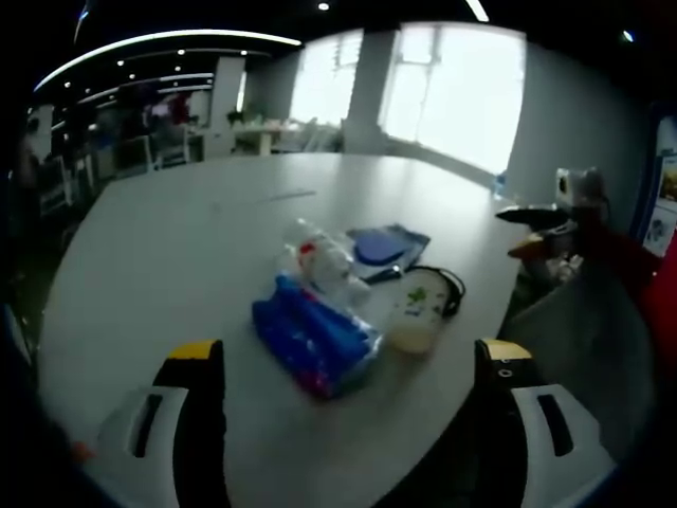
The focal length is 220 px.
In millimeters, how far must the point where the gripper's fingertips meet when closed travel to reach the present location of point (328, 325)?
85

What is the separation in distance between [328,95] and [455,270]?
3814mm

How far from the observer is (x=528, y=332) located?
231mm

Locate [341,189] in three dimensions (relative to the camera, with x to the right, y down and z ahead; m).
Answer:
(-0.021, -0.184, 0.698)

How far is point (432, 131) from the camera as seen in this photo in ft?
7.288

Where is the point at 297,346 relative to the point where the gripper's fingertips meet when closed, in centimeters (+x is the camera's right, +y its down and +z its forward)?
(-4.5, 4.4, 7.3)

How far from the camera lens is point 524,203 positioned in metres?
1.654

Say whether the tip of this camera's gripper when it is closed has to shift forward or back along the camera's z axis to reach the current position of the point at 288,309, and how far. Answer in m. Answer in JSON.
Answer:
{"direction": "forward", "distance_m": 0.100}

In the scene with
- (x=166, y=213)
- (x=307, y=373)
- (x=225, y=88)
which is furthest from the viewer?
(x=225, y=88)

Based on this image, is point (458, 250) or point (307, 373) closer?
point (307, 373)

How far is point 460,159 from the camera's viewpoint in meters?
2.078

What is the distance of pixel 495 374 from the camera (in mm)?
67

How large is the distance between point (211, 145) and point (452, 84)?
3.056m

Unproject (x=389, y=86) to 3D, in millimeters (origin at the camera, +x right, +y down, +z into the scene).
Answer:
(551, -2126, 2366)

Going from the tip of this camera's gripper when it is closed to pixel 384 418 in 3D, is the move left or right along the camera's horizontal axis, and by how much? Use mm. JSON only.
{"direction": "right", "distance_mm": 37}

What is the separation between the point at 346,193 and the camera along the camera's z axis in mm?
684

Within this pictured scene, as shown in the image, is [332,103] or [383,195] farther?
[332,103]

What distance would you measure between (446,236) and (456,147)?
2085mm

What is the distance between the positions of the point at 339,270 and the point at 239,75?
19.372 feet

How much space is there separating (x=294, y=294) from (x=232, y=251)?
7.20 inches

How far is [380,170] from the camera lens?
1.107 m

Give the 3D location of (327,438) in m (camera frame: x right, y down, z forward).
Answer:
(-0.017, 0.162, 0.140)

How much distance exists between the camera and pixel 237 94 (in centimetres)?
395.3

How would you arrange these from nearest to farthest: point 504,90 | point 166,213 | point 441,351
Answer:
point 441,351, point 166,213, point 504,90

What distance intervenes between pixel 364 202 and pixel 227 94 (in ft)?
17.966

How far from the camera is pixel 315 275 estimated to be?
29.4 centimetres

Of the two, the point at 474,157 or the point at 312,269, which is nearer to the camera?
the point at 312,269
